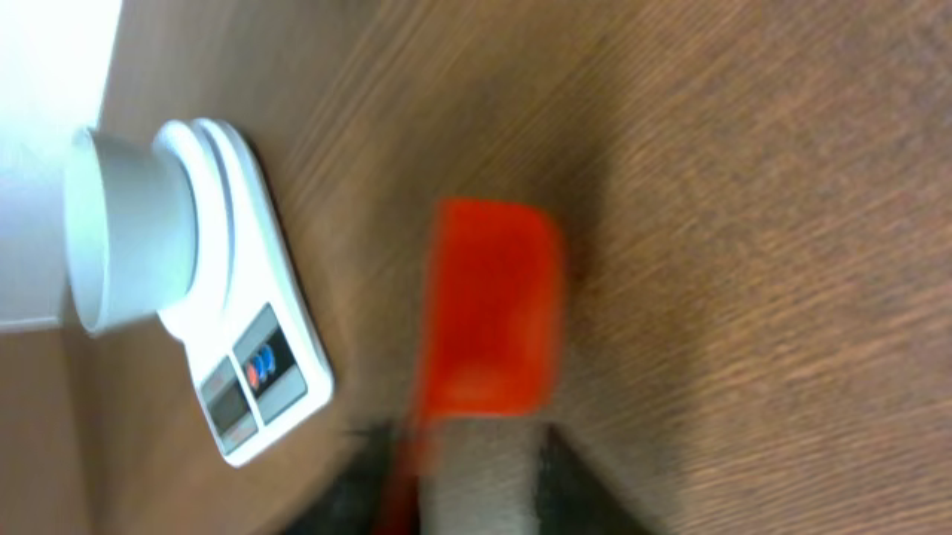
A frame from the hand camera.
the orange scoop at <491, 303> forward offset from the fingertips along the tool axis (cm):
3.0
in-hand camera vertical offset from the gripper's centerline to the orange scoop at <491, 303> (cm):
up 1.5
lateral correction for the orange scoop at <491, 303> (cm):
right 0.5
